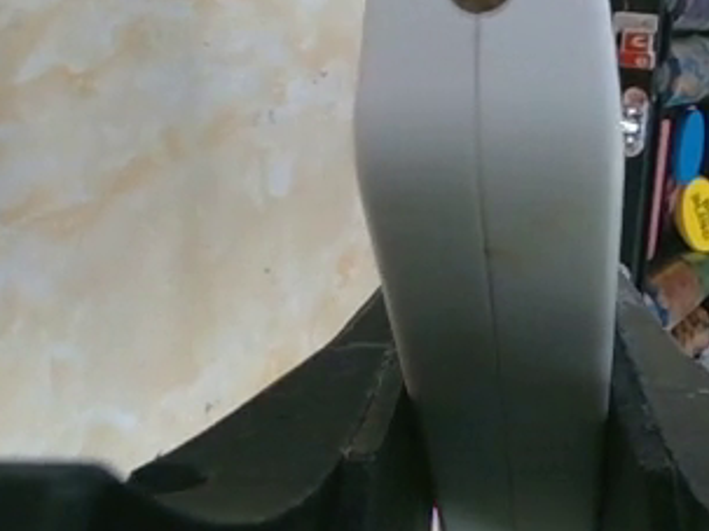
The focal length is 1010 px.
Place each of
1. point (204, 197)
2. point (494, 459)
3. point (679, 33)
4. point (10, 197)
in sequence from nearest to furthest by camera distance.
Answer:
1. point (494, 459)
2. point (10, 197)
3. point (204, 197)
4. point (679, 33)

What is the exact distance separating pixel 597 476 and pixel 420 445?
0.78 inches

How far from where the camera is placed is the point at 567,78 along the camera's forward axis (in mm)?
76

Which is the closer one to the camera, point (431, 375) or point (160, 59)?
point (431, 375)

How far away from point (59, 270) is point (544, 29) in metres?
0.204

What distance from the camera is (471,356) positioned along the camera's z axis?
0.094 meters

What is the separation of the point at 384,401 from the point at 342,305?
27.7cm

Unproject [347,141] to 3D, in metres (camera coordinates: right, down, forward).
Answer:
(-0.002, -0.043, 0.355)

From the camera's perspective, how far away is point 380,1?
8.2 centimetres

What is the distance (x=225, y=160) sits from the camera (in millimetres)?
304

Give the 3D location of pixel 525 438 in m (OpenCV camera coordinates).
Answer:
(0.018, 0.018, 0.105)

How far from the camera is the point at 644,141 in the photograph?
1.702ft

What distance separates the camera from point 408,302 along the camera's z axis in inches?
3.51

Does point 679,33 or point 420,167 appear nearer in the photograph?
point 420,167

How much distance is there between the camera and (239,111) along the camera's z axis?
12.01 inches

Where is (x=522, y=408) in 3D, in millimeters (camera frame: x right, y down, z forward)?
(17, 14, 100)

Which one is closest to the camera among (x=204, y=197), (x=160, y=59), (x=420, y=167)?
(x=420, y=167)

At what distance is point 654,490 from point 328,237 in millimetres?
285

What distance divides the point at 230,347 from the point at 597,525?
21.5 cm

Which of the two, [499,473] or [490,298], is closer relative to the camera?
[490,298]

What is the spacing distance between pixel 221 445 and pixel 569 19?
0.044 m

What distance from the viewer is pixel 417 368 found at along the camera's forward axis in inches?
3.81

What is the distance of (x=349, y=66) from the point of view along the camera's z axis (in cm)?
34.5
